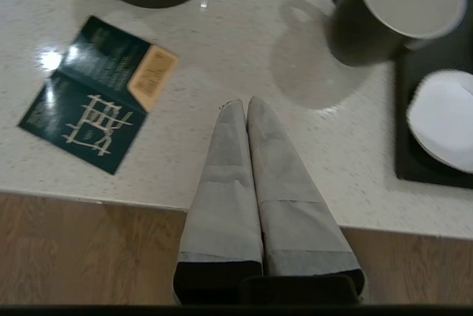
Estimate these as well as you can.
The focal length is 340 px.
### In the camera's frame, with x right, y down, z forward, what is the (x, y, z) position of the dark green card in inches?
(-4.4, -1.1, 12.7)

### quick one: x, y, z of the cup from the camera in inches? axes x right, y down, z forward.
(6.5, -4.4, 11.5)

